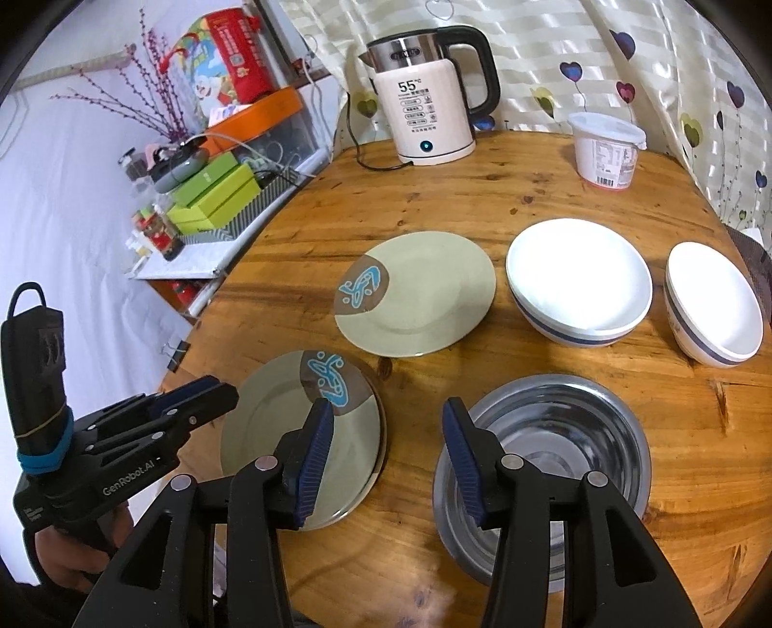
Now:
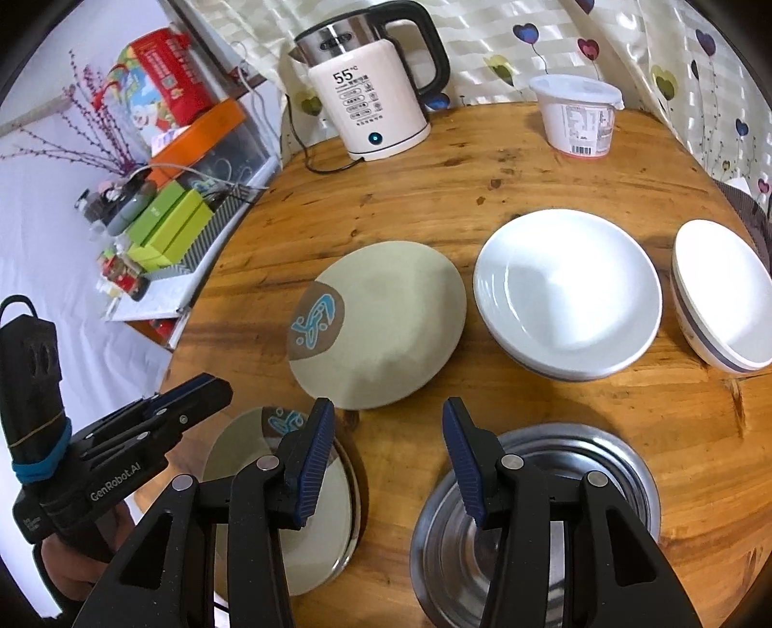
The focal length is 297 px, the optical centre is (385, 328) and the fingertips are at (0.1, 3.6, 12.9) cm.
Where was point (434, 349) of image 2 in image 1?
[464, 318]
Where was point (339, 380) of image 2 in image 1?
[378, 335]
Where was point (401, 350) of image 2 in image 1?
[435, 317]
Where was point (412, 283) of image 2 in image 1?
[450, 266]
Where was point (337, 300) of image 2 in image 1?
[383, 272]
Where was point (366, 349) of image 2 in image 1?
[404, 313]
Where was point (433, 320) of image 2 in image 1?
[465, 296]
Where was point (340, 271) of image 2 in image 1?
[387, 249]
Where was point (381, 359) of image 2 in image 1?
[417, 321]
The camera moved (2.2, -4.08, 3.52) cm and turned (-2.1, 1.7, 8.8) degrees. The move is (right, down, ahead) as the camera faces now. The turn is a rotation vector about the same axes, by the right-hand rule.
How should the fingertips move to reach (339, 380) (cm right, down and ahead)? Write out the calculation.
In image 1: (378, 335)
Lens distortion: small
With the camera's turn undone = (378, 335) rotated by (2.1, -1.7, -8.8) degrees = (370, 326)
Parallax in y = 326 - 380 = -54 px
Pixels from centre = 326 - 328 = -2 px
Depth = (focal length * move down - pixels from centre * move ahead) / parallax = (297 * (-4.08) - (-2) * 3.52) / (-54) = (-1211.76 - (-7.04)) / (-54) = -1204.72 / (-54) = 22.3 cm
Right of the camera = (x - centre x) * depth / focal length = (339 - 385) * 22.3 / 297 = -3.5 cm
Down from the camera = (y - centre y) * depth / focal length = (380 - 328) * 22.3 / 297 = 3.9 cm
From the fingertips = (right, down, depth) - fingertips = (-3.5, 3.9, 22.3) - (0.1, 3.6, 12.9) = (-3.6, 0.3, 9.4) cm
Would closing now pinch that exact spot? no
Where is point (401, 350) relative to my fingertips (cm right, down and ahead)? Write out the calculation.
In image 1: (435, 317)
Lens distortion: small
With the camera's turn undone = (435, 317) rotated by (2.1, -1.7, -8.8) degrees = (423, 299)
Parallax in y = 299 - 350 = -51 px
Pixels from centre = 299 - 328 = -29 px
Depth = (focal length * move down - pixels from centre * move ahead) / parallax = (297 * (-4.08) - (-29) * 3.52) / (-51) = (-1211.76 - (-102.08)) / (-51) = -1109.68 / (-51) = 21.8 cm
Right of the camera = (x - centre x) * depth / focal length = (401 - 385) * 21.8 / 297 = 1.2 cm
Down from the camera = (y - centre y) * depth / focal length = (350 - 328) * 21.8 / 297 = 1.6 cm
From the fingertips = (right, down, depth) - fingertips = (1.2, 1.6, 21.8) - (0.1, 3.6, 12.9) = (1.1, -2.0, 8.9) cm
Would closing now pinch that exact spot? no
